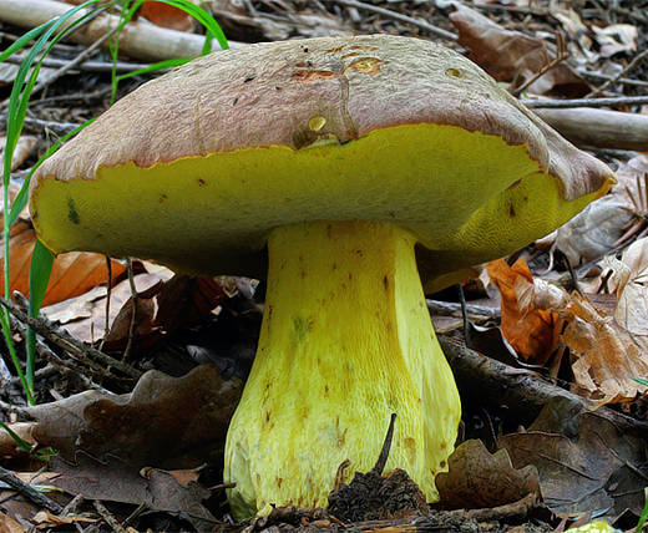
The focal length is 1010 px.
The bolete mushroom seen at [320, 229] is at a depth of 9.4 inches.
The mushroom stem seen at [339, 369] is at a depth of 9.1 inches.
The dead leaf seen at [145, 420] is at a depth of 9.7 inches.
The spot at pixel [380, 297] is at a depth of 9.5 inches.
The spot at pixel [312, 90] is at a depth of 7.7 inches.
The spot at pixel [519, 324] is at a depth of 11.6 inches.
